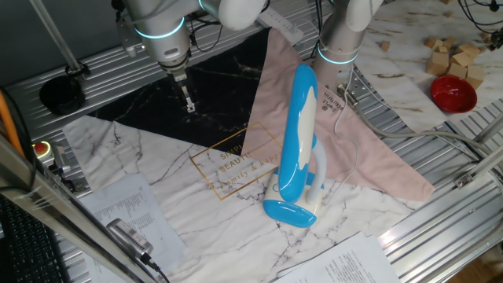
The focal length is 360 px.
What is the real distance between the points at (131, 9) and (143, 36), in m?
0.074
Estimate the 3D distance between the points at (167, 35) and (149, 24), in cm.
4.6
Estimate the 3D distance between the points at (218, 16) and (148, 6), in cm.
12.3
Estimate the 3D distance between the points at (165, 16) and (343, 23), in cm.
52.3
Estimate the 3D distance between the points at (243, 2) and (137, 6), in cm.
18.7
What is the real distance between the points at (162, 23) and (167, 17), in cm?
1.6
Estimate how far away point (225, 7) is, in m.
0.621
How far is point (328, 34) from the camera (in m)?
1.043
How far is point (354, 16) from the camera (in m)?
0.935
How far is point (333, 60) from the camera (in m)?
1.102
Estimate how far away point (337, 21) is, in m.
0.991
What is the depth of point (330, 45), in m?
1.063
